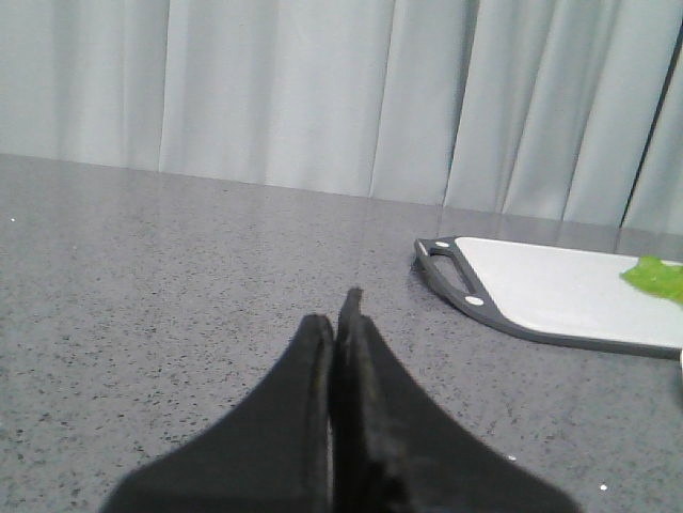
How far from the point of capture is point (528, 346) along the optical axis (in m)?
0.387

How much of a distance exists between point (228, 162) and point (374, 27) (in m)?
0.283

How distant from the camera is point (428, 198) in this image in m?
0.800

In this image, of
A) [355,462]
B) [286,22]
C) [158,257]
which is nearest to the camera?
[355,462]

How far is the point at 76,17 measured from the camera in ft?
2.332

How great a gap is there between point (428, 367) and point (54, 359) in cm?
22.4

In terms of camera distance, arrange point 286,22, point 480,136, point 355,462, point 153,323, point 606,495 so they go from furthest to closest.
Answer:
point 480,136, point 286,22, point 153,323, point 606,495, point 355,462

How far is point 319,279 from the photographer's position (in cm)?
46.0

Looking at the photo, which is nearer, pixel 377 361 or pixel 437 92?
pixel 377 361

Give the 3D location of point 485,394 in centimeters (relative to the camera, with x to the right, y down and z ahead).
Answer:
(8.6, 9.8, 31.9)

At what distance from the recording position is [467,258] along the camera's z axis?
55.2 cm

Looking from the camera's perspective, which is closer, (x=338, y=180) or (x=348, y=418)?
(x=348, y=418)

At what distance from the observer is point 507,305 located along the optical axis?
440 mm

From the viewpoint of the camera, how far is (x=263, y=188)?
30.26 inches

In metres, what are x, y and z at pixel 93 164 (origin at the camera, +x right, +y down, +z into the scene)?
(-0.369, -0.102, 0.780)

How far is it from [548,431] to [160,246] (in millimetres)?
359

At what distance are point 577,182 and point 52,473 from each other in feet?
2.522

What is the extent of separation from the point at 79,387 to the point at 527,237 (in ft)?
1.836

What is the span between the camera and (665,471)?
0.271m

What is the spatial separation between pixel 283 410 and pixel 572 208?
32.27 inches

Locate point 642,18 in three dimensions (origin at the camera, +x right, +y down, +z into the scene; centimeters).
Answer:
(41.1, -29.3, 72.2)

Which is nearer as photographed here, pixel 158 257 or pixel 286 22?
pixel 158 257

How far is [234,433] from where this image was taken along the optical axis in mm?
70
